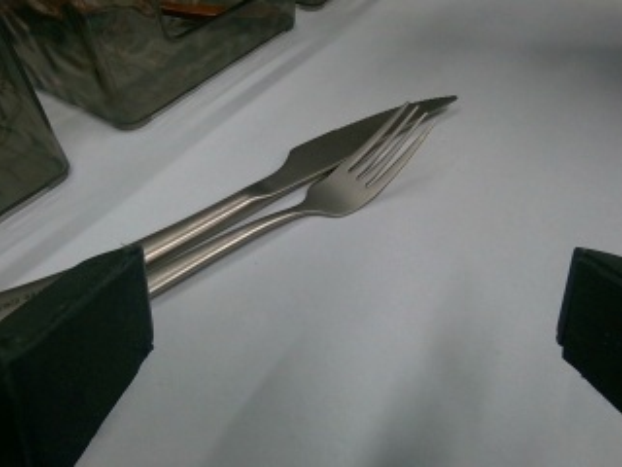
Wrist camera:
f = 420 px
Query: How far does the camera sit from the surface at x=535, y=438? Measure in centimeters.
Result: 12 centimeters.
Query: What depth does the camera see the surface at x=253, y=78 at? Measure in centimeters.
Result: 24 centimeters.
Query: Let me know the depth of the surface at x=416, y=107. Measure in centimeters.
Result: 22 centimeters.
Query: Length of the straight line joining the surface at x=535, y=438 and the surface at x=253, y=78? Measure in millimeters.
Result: 217 millimeters.
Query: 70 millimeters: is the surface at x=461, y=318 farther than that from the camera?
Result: Yes.
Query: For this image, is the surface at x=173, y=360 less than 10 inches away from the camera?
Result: Yes.
